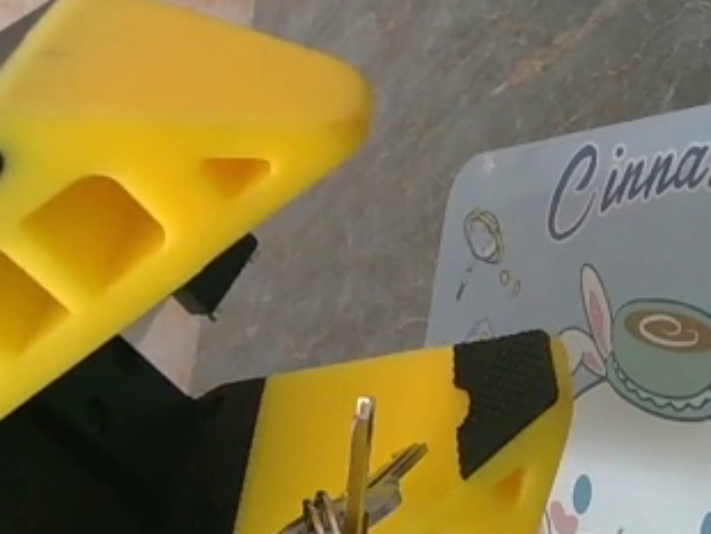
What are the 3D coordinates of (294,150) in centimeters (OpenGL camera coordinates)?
(-0.6, 1.1, -8.7)

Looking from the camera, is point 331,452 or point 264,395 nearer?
point 331,452

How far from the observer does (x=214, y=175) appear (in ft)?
0.287

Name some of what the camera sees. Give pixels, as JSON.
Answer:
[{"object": "key", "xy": [358, 448]}]

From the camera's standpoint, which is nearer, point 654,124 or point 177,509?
point 177,509

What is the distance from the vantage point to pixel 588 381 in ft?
0.642

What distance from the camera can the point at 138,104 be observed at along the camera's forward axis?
8.2 cm

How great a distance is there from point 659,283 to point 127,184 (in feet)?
0.426

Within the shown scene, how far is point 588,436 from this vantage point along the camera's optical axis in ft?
0.633

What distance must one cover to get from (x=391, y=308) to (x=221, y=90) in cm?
35.0

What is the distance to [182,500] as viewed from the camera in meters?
0.150

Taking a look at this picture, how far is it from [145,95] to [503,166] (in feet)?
0.550

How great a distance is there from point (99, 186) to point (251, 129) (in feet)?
0.066

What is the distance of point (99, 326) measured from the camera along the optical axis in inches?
3.57

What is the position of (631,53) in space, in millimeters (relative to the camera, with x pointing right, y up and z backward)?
(97, 75, -315)

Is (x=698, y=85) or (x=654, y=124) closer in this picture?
(x=654, y=124)

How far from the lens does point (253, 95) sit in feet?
0.288

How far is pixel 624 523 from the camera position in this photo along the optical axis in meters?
0.179
